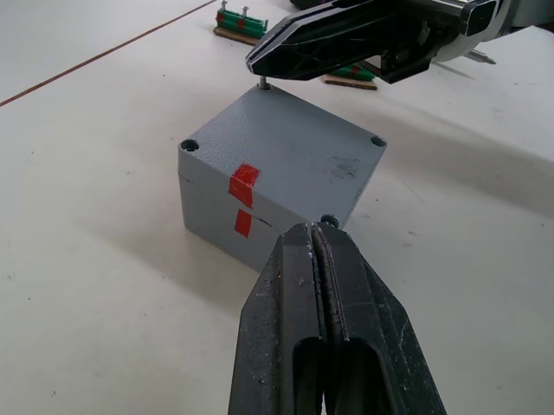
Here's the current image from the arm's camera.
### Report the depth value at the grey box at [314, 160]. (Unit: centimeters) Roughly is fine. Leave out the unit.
16

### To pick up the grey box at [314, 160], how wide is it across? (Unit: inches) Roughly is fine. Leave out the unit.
3

